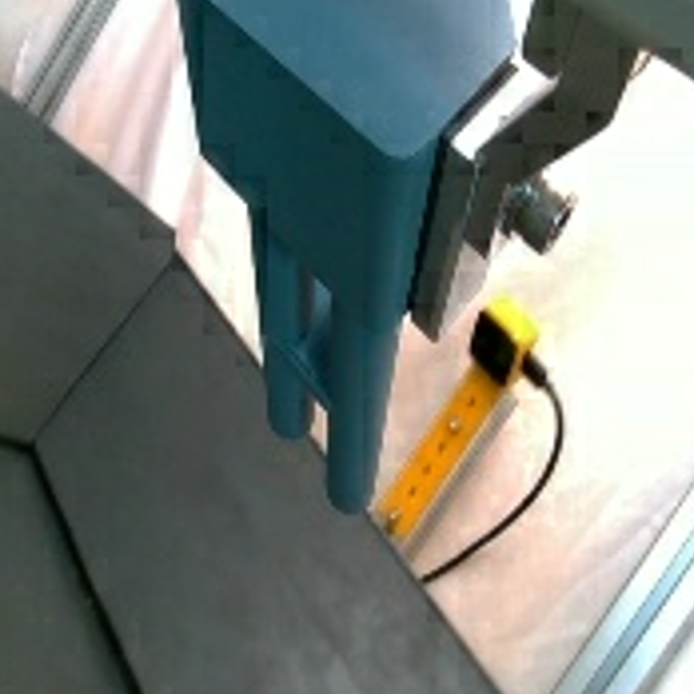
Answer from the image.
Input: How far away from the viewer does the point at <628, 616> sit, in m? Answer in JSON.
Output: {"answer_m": 0.482}
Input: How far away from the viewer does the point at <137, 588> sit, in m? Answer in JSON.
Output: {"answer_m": 0.439}
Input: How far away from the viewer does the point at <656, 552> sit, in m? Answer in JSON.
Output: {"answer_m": 0.484}
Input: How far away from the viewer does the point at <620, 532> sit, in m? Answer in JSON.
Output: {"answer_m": 0.532}
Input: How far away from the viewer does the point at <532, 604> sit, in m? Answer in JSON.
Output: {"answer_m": 0.544}
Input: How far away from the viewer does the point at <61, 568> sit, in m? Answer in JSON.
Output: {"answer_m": 0.435}
